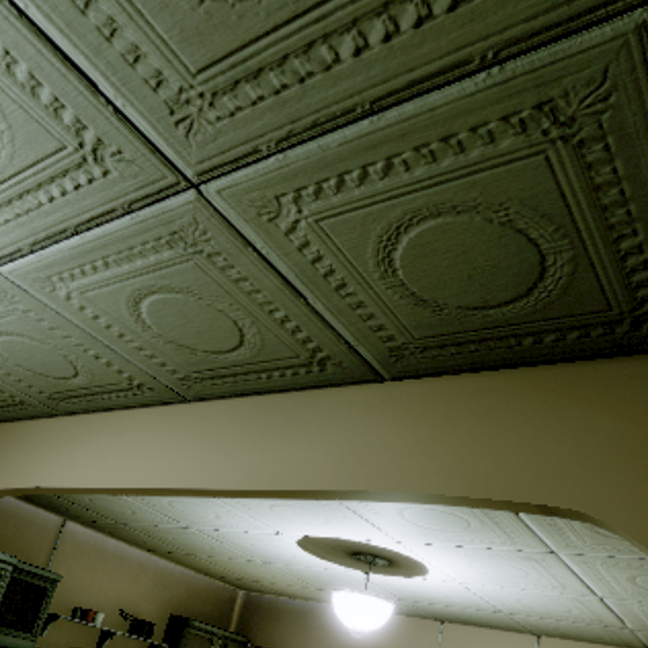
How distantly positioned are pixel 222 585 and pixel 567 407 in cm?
712

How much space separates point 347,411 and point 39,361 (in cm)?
145

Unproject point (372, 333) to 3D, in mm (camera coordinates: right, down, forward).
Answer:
(146, 45, 2082)

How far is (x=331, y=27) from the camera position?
1.27 metres

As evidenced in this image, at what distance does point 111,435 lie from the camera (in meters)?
3.12

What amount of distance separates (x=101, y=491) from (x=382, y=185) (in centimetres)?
217

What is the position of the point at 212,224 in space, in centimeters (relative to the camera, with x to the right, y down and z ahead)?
(-30, -25, 180)

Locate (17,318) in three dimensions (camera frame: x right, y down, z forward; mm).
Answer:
(-1201, -7, 2550)

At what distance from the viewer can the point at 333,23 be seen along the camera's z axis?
1.27m

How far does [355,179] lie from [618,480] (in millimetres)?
1017

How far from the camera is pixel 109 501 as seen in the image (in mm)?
5098

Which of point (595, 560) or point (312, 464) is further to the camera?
point (595, 560)

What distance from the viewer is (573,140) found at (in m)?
1.36

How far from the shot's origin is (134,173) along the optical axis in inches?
66.9

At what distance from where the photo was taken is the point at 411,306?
1.92 meters

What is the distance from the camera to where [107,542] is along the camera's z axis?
6.73 m

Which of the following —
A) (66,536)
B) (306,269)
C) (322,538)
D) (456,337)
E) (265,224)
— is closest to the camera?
(265,224)

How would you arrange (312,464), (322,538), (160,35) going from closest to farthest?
(160,35), (312,464), (322,538)

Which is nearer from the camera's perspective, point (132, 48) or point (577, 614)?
point (132, 48)

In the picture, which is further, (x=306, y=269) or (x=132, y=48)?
(x=306, y=269)

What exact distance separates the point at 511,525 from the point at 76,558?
4877mm

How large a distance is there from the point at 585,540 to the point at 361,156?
8.71 feet

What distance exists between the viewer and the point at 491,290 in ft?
5.85
